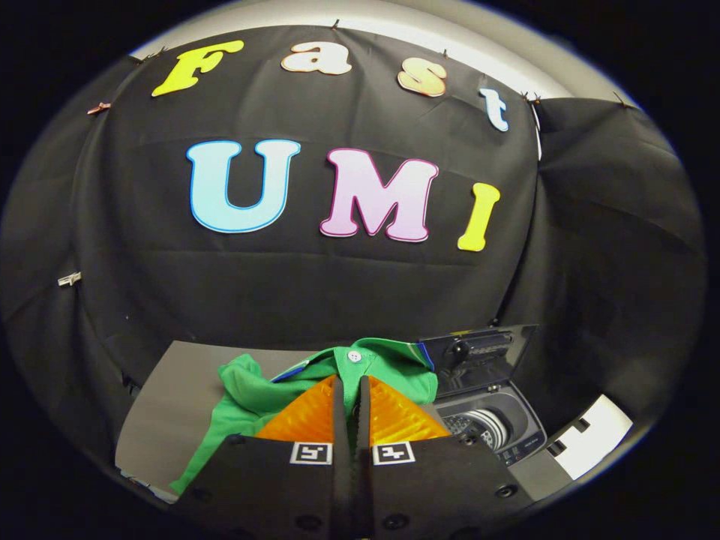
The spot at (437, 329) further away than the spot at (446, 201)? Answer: Yes
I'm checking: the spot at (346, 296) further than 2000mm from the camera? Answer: No
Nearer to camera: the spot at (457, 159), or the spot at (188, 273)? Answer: The spot at (188, 273)
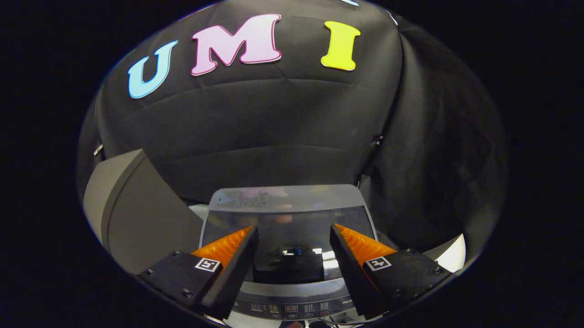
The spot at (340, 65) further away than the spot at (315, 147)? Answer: No
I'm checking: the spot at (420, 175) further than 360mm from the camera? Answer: Yes
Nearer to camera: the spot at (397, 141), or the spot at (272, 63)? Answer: The spot at (272, 63)
